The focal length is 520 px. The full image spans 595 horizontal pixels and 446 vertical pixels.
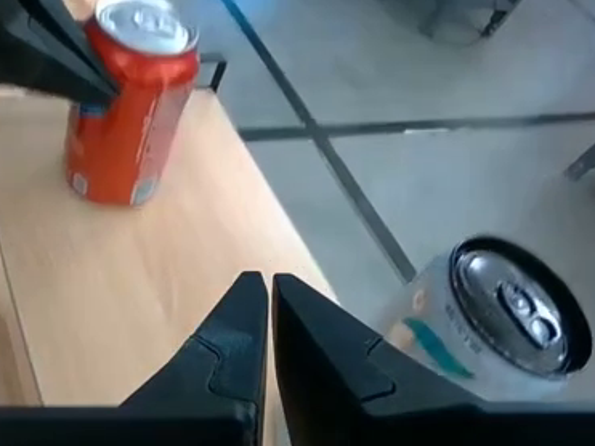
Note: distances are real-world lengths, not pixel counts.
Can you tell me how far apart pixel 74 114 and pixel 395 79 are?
2.570 m

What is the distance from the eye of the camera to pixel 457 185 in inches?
91.36

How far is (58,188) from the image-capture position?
1.048ft

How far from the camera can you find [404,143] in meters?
2.370

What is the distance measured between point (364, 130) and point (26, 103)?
2.041m

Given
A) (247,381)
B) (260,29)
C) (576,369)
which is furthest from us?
(260,29)

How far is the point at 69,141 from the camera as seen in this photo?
29.9cm

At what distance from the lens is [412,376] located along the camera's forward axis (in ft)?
0.223

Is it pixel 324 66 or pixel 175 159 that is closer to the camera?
pixel 175 159

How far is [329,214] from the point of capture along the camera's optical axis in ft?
6.231

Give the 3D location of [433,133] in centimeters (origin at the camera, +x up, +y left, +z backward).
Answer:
(41.5, -62.0, -250.7)

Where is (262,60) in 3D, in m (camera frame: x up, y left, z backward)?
(0.741, 0.166, -2.354)

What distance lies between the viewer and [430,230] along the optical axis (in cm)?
206.7

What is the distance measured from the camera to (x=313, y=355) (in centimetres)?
7.6

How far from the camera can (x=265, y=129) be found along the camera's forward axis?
6.726 ft

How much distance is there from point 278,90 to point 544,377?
217.4 centimetres

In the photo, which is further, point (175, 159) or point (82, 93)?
point (175, 159)

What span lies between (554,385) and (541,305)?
0.028 meters

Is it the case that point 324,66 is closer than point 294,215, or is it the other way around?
point 294,215

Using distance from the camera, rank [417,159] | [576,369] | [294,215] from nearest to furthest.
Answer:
[576,369] → [294,215] → [417,159]

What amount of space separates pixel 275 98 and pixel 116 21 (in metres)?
2.001

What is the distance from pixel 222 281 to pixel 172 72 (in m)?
0.136

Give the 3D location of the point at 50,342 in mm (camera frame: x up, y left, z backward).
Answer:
(-63, 130, -261)
